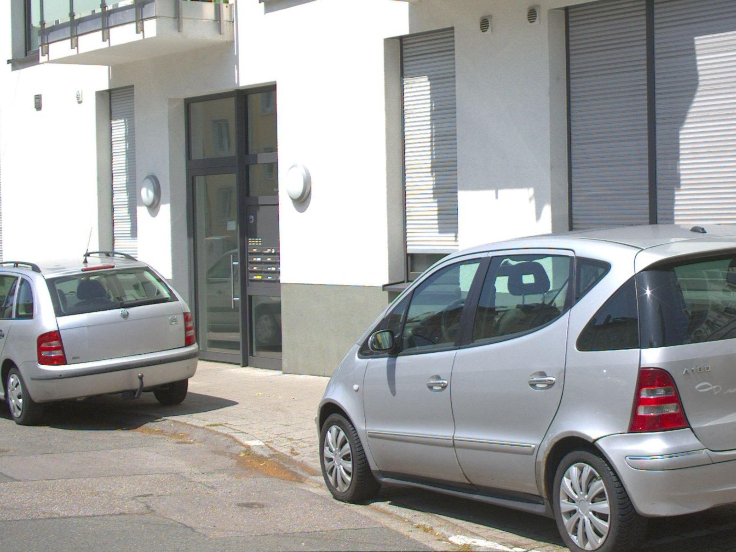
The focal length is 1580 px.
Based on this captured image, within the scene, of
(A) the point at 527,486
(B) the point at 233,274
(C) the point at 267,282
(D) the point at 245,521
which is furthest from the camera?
(B) the point at 233,274

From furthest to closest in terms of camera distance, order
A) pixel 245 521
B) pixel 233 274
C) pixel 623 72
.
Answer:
1. pixel 233 274
2. pixel 623 72
3. pixel 245 521

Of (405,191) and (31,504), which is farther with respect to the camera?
(405,191)

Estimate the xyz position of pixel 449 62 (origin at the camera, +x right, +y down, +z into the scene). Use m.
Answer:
(0.76, -1.98, 14.73)

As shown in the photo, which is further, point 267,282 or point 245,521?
point 267,282

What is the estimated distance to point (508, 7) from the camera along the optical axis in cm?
1365

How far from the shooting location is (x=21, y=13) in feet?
73.6

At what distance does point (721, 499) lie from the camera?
7139 mm

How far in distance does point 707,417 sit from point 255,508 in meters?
3.32

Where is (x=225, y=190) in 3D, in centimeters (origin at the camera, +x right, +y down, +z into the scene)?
(-174, -104, 1926)

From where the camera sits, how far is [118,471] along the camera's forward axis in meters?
11.3

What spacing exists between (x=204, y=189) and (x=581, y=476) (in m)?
11.6

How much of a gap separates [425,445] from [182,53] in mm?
10581

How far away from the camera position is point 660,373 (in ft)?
23.3

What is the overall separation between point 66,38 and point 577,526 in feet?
42.6

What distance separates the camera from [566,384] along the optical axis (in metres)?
7.59

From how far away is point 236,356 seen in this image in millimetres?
18254

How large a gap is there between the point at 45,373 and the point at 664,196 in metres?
5.52

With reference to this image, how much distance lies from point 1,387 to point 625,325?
312 inches

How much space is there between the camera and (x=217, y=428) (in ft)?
43.4

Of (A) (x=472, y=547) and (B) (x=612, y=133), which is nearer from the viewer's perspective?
(A) (x=472, y=547)

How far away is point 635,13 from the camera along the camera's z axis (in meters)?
12.6

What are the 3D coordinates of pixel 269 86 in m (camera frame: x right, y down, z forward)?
(-1.07, -2.05, 17.16)
